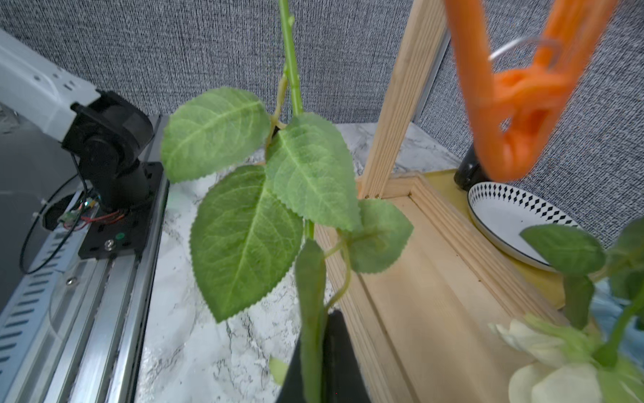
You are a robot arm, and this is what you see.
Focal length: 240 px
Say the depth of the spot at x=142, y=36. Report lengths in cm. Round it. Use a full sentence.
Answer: From where the picture was taken, the spot at x=142, y=36 is about 52 cm away.
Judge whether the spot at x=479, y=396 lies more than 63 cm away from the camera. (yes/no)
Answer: no
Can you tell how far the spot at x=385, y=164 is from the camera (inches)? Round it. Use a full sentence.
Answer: Relative to the camera, the spot at x=385, y=164 sits at a depth of 16 in.
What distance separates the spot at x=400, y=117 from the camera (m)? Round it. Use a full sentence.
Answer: Measured from the camera, the spot at x=400, y=117 is 0.36 m away.
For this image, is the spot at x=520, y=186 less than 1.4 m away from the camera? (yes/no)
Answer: yes
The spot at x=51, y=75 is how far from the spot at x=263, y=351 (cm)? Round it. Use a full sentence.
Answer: The direct distance between the spot at x=263, y=351 and the spot at x=51, y=75 works out to 38 cm.
